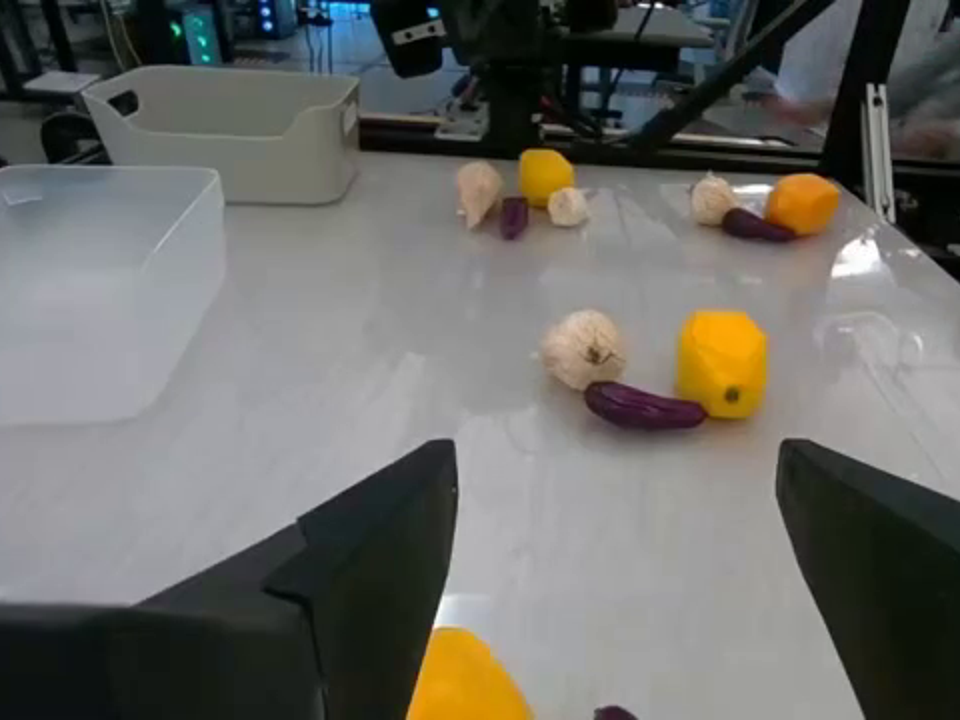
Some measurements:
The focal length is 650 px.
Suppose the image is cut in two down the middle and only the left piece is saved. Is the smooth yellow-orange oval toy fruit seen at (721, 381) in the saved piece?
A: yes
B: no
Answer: B: no
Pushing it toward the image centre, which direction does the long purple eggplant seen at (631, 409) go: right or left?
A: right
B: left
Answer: B: left
